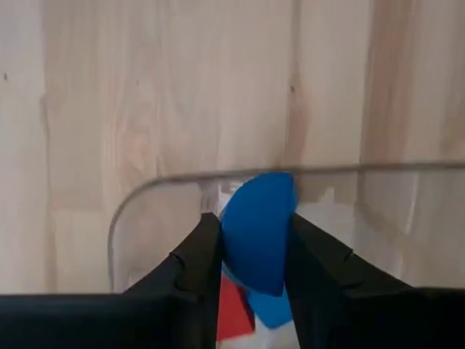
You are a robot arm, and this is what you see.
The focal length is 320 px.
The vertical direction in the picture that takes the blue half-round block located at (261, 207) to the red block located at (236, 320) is down.
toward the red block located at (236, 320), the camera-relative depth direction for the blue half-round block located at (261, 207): farther
